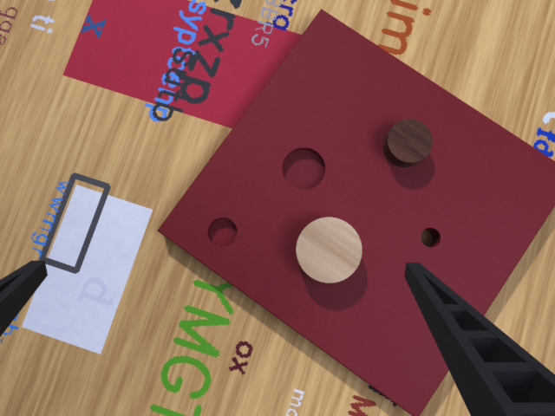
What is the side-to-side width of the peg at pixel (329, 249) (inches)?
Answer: 1 in
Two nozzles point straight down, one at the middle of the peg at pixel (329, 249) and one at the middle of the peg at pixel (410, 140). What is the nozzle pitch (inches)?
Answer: 2 in
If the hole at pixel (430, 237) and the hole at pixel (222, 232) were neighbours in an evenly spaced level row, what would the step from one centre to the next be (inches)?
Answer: 4 in
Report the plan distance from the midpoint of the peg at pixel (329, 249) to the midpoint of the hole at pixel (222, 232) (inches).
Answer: 2 in
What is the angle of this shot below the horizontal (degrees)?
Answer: 83°
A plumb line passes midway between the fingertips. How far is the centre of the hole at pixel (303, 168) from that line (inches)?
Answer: 2 in
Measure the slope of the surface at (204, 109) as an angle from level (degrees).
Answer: 0°
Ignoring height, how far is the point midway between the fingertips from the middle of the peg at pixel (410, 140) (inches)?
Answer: 3 in
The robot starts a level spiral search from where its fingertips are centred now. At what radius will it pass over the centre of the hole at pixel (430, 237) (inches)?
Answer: 3 in
